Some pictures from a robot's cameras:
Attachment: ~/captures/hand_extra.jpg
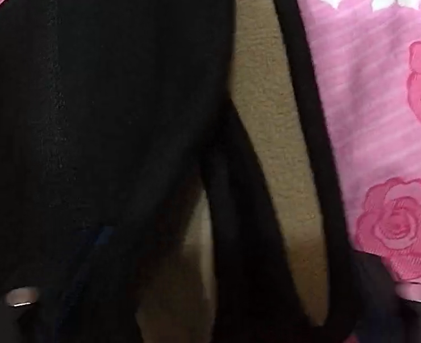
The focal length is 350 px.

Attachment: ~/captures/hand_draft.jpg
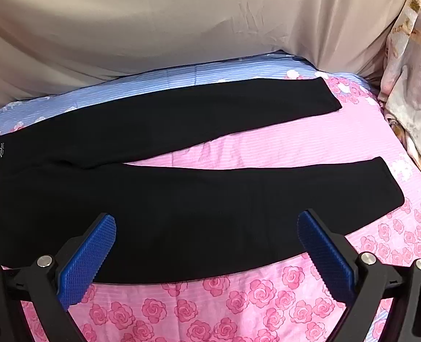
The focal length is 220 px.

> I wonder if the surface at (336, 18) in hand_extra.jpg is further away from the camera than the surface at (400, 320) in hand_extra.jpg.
Yes
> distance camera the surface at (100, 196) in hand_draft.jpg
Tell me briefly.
Estimated at 0.337 m.
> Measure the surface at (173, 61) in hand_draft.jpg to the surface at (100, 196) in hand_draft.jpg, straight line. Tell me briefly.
About 0.359 m apart.
